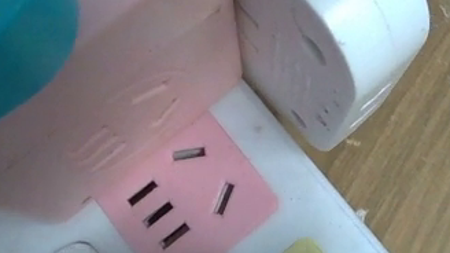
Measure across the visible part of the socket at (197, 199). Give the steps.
Actual span ≈ 3.4 cm
Edges: (132, 248), (248, 161)
Apparent span = √((248 − 132)² + (248 − 161)²) = 145 px
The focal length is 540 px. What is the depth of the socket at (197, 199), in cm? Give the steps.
Depth = focal length × actual span / apparent span = 540 × 3.4 / 145 = 12.7 cm
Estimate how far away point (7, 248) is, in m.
0.12
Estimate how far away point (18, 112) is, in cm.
7.5
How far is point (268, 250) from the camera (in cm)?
12.3
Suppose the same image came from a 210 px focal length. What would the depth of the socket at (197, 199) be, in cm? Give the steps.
Depth = focal length × actual span / apparent span = 210 × 3.4 / 145 = 4.9 cm
